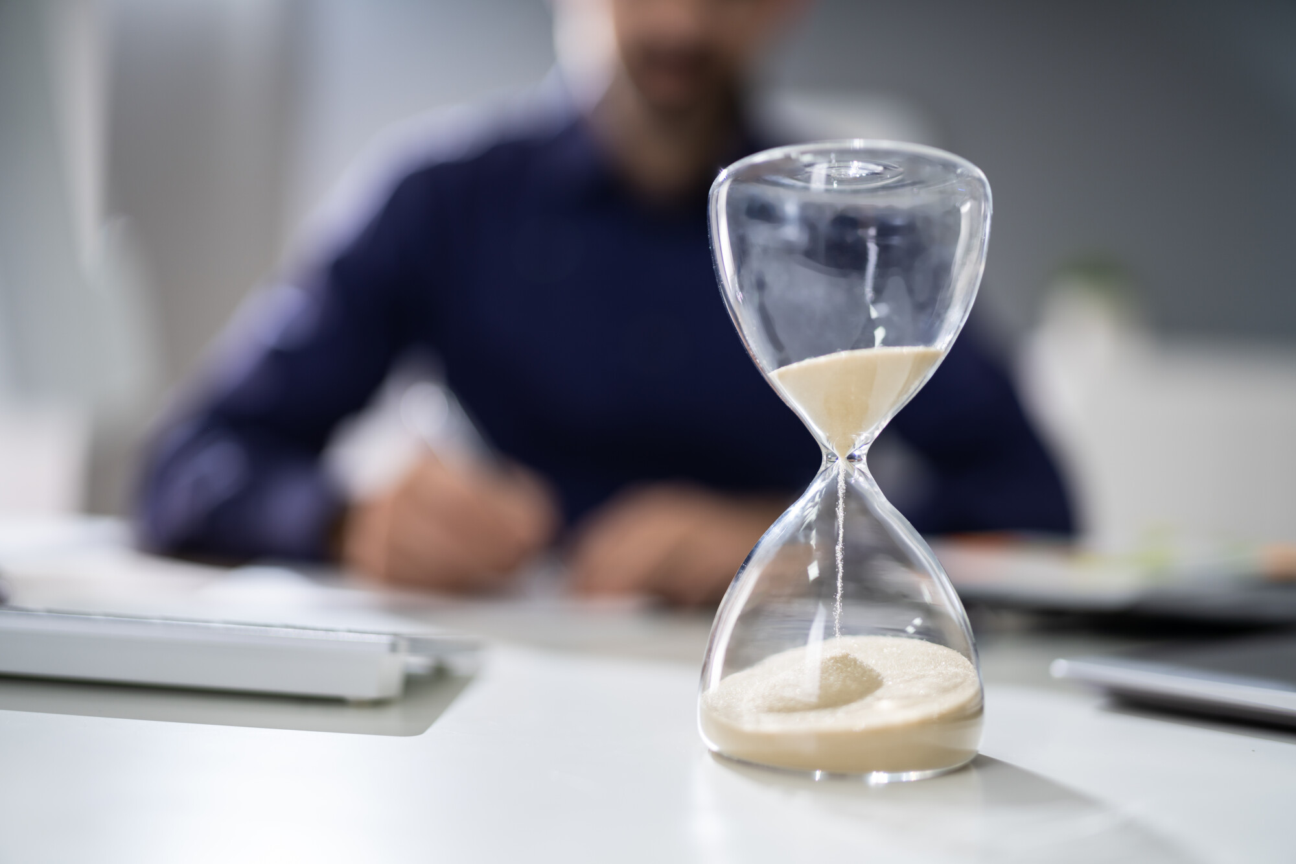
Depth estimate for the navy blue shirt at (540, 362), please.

90cm

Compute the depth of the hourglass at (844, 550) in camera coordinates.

38cm

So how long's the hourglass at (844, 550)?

16cm

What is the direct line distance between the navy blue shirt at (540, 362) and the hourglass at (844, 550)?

54cm

